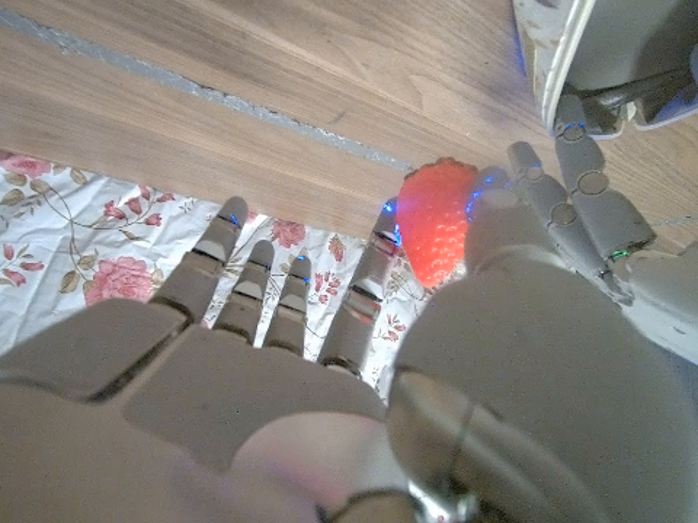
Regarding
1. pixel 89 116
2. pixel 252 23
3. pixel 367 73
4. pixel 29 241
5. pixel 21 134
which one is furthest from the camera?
pixel 29 241

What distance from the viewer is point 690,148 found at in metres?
0.328

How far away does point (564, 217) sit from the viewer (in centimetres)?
20.9

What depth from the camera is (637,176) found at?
14.87 inches

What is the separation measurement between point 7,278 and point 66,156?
0.524 ft

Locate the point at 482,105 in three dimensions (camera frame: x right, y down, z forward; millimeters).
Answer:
(103, -113, 273)

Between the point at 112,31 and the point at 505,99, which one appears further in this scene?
the point at 505,99

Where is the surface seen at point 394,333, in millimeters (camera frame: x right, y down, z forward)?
(85, 129, 635)

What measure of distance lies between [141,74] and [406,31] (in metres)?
0.201

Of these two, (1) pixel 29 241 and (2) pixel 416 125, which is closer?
(2) pixel 416 125

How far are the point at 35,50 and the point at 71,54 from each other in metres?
0.027

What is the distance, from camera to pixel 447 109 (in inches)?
10.98

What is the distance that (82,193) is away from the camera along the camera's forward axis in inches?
16.37

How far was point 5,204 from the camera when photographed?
371 mm

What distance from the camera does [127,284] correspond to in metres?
0.431

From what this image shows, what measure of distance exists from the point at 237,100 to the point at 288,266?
315mm

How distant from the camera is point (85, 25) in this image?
0.204m

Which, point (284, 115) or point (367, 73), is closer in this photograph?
point (367, 73)

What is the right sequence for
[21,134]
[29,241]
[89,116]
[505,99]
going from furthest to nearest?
[29,241] → [21,134] → [89,116] → [505,99]

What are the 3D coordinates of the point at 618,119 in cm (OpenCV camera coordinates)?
(18.1, -8.9, 24.6)

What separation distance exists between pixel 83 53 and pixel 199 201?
280 mm

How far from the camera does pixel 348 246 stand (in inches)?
24.75
